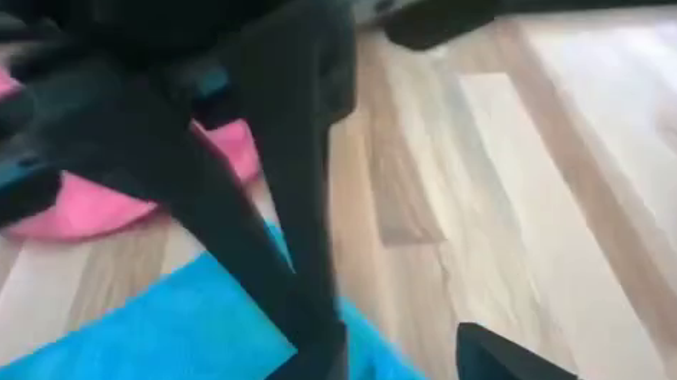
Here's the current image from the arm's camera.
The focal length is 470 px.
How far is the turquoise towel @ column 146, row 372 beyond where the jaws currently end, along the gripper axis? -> Roughly 10.3 centimetres ahead of the tips.
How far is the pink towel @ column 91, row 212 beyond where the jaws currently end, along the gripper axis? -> Roughly 19.3 centimetres ahead of the tips.
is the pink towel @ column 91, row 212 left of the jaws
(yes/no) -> Yes
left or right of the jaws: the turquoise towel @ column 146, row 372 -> Should be left.
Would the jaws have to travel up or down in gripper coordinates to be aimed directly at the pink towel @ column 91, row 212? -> For pointing at the pink towel @ column 91, row 212, the required vertical shift in the tool frame is down.
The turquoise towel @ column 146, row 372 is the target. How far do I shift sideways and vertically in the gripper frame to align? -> Move the gripper 11.7 centimetres left and 8.0 centimetres down.
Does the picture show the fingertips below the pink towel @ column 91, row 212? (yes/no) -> Yes.
